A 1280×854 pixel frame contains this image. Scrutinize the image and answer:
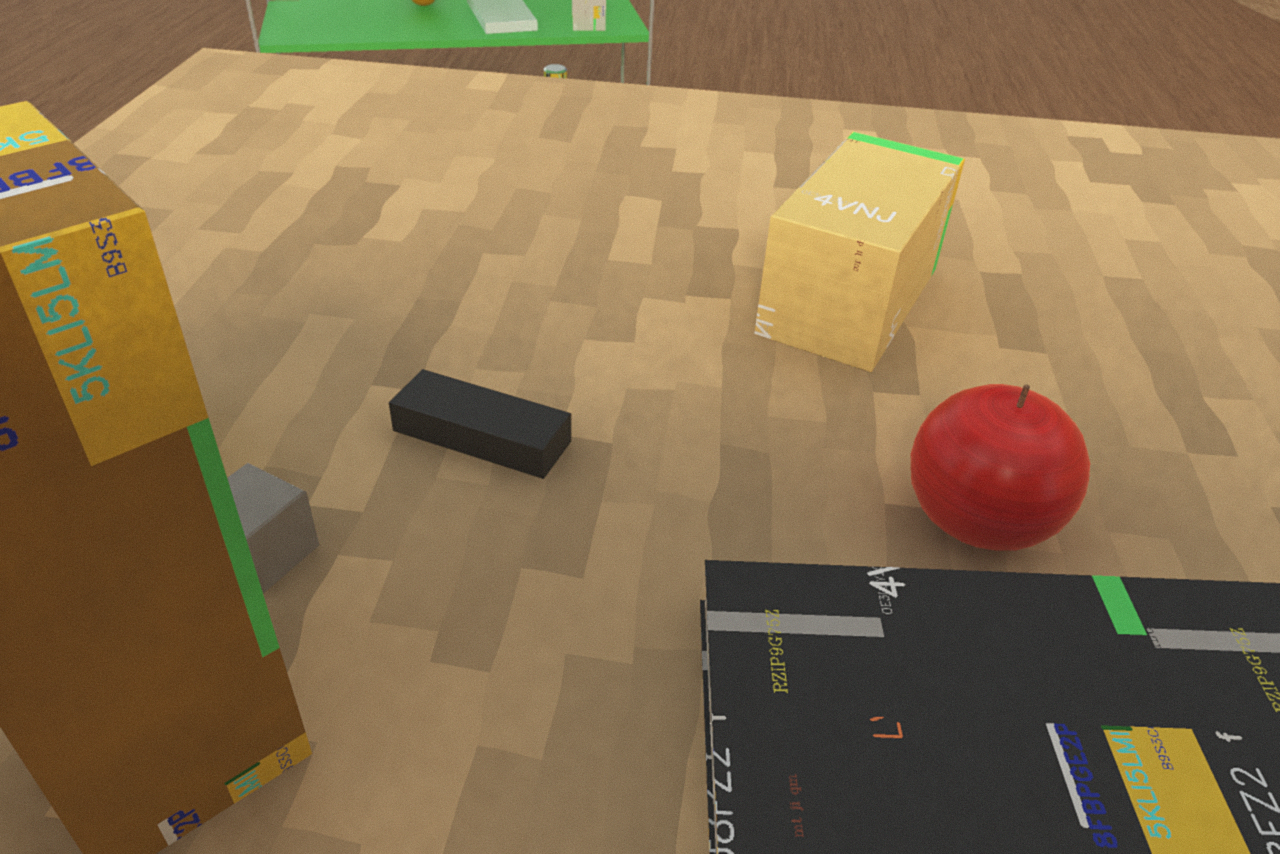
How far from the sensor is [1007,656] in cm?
35.4

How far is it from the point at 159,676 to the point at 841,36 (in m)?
3.902

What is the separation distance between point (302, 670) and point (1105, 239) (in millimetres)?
562

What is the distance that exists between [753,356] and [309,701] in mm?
288

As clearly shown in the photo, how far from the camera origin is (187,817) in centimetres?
31.3

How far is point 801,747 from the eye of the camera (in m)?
0.323

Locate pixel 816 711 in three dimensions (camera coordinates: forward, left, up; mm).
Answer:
(333, -60, -96)

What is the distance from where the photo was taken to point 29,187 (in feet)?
0.698

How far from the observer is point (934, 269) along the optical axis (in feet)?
1.993

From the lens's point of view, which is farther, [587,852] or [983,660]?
[983,660]

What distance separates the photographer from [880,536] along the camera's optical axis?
0.433m

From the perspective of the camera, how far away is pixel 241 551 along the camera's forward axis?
0.273 meters

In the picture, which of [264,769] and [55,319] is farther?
[264,769]

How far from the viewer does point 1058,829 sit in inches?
11.98

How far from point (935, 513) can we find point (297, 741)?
0.262 metres

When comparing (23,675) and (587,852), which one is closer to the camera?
(23,675)

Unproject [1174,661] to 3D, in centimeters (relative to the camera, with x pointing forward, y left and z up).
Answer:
(35.6, -19.3, -8.5)
